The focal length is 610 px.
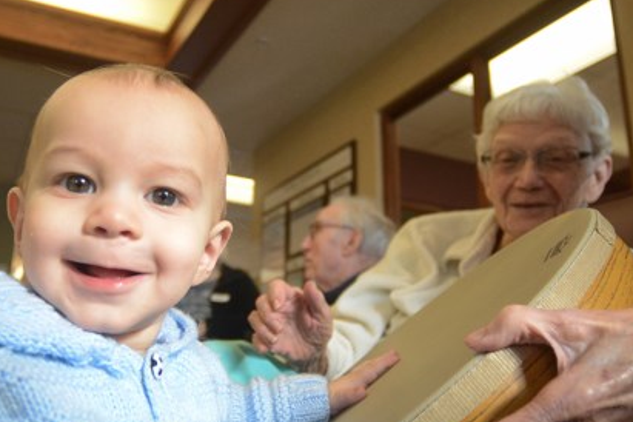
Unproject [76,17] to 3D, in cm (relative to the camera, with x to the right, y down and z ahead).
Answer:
(-159, -125, 401)

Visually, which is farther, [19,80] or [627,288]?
[19,80]

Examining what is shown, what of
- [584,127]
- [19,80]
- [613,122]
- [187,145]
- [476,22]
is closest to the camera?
[187,145]

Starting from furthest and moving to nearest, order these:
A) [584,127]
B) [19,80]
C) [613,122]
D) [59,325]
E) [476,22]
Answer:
[613,122], [19,80], [476,22], [584,127], [59,325]

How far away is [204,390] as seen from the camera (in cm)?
79

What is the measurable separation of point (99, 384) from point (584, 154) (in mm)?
1529

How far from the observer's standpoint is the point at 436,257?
2.01m

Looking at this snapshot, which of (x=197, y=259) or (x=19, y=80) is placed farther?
(x=19, y=80)

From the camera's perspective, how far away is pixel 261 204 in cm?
576

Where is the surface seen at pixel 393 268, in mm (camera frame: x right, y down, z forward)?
(247, 200, 2023)

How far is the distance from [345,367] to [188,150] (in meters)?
0.99

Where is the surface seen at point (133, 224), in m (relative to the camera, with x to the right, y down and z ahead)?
(-0.20, 0.02, 0.65)

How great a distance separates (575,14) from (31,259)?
147 inches

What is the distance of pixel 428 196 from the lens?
5.80 meters

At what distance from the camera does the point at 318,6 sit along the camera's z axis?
3.75 m

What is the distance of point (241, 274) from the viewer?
9.86ft

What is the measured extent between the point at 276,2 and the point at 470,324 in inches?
124

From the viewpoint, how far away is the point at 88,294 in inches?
25.5

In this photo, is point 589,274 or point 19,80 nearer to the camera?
point 589,274

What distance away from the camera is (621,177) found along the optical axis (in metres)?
4.06

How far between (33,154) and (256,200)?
16.8 ft

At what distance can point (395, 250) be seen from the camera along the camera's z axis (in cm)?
210

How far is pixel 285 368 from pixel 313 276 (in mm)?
1337
